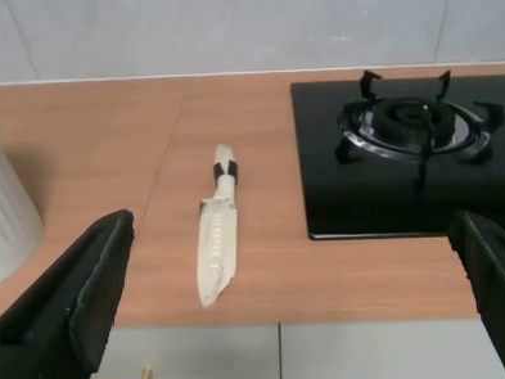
Could you tell me the width of the knife in inches? Return JSON.
Answer: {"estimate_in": 1.5}
